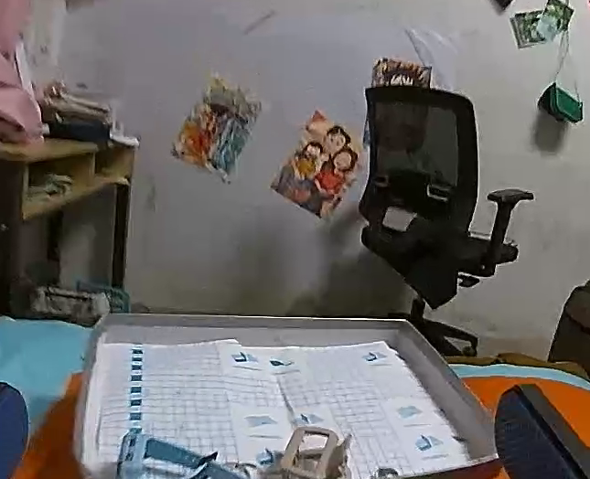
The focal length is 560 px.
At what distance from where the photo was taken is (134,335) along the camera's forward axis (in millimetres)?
571

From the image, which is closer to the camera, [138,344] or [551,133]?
[138,344]

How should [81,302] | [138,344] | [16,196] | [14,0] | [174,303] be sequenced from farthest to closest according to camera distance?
[174,303] → [81,302] → [14,0] → [16,196] → [138,344]

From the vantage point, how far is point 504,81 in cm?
224.4

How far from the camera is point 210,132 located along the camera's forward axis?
2.23 m

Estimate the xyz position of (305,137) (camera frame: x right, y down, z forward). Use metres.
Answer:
(0.046, -0.410, 2.254)

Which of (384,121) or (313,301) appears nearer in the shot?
(384,121)

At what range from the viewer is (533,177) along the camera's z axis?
7.656 feet

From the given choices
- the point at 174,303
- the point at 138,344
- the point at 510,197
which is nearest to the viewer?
the point at 138,344

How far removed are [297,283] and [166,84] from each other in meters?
0.99

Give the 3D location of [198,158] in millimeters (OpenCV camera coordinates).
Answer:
(-387, -327, 2246)

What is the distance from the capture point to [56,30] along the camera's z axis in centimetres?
200.8

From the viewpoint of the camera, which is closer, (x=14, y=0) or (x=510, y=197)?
(x=14, y=0)

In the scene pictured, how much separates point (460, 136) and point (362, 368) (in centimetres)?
121.6

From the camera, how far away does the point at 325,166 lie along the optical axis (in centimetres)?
228.2

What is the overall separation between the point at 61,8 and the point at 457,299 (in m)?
2.10

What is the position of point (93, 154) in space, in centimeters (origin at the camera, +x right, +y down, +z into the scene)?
(-58.8, -25.0, 156.9)

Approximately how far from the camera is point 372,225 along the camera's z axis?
189.7cm

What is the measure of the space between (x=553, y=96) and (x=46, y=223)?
2.20 metres

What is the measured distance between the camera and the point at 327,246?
2.35m

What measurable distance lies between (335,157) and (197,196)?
584mm

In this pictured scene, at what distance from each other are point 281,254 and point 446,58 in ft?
3.55

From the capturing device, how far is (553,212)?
2.37 meters
